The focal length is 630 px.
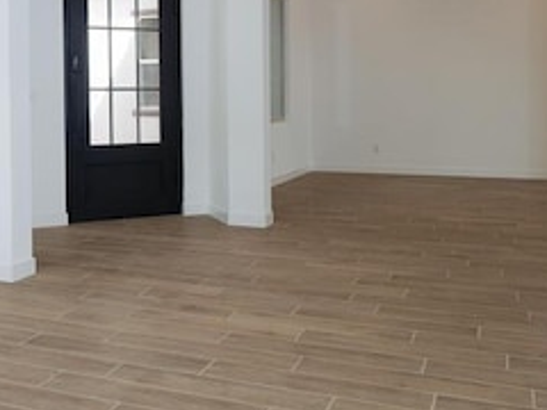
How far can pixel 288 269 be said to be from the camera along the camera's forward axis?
4.07 meters

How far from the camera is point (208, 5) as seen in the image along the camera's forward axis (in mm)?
5460

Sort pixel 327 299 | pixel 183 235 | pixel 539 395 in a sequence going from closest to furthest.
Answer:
pixel 539 395 → pixel 327 299 → pixel 183 235

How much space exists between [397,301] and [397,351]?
0.67 metres

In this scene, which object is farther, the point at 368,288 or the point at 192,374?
the point at 368,288

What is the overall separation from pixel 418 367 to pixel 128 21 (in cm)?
396

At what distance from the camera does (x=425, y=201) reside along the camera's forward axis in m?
6.56

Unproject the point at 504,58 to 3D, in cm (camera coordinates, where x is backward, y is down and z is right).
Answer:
(-793, -193, 299)

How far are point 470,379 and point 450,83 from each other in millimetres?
6348

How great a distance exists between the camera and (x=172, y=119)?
220 inches

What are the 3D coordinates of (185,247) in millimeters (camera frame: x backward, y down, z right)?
(-4629, 276, -636)

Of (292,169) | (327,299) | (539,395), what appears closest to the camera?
(539,395)

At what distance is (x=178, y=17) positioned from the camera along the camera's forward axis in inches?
215

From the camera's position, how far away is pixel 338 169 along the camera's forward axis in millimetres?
8971

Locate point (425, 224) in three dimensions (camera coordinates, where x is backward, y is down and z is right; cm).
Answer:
(-545, 13, 129)

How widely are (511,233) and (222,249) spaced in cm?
231

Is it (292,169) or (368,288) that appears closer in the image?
(368,288)

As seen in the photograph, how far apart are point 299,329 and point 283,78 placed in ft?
18.1

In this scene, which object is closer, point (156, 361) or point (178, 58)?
point (156, 361)

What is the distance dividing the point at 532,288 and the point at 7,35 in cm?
334

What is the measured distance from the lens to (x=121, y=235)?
16.3 ft

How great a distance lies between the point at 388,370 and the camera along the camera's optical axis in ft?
8.59

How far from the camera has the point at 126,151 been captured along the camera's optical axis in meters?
5.48
